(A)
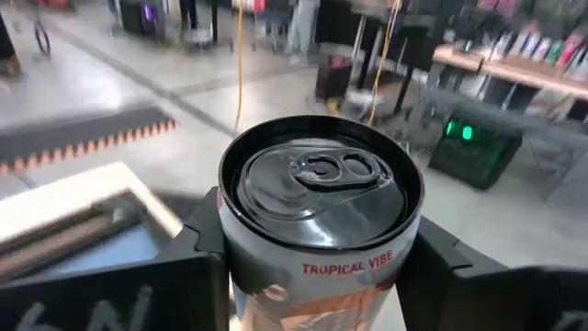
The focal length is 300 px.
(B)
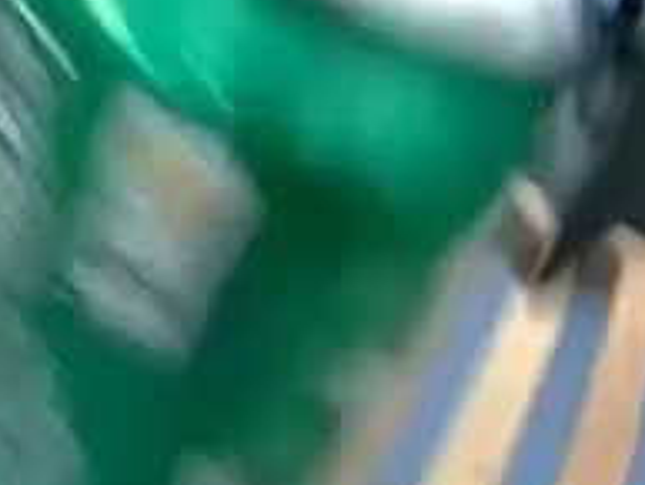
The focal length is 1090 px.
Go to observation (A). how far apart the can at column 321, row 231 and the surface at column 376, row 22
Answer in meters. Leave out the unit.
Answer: 3.16
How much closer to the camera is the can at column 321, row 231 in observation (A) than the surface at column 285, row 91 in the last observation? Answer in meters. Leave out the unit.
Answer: 0.04
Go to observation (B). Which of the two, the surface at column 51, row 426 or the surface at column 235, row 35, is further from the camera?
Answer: surface at column 51, row 426
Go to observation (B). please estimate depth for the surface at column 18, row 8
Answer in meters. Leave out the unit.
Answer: 0.13
